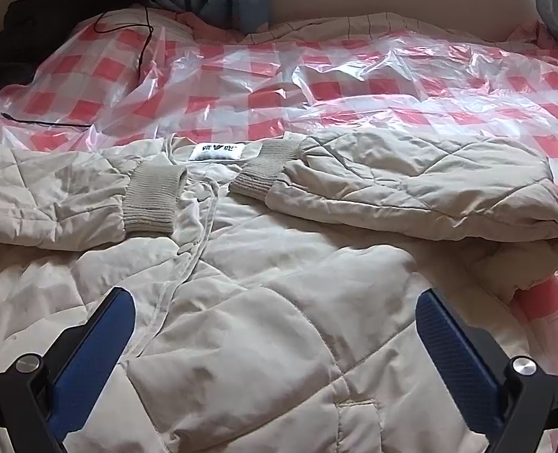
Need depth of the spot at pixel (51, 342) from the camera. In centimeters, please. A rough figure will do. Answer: 20 cm
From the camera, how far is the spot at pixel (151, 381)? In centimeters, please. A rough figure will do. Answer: 15 cm
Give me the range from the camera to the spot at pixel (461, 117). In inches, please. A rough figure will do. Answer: 19 in
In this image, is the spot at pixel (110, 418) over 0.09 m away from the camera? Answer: yes
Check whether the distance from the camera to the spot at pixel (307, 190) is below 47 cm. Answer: yes
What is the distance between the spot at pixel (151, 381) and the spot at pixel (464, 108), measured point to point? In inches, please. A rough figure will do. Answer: 23 in
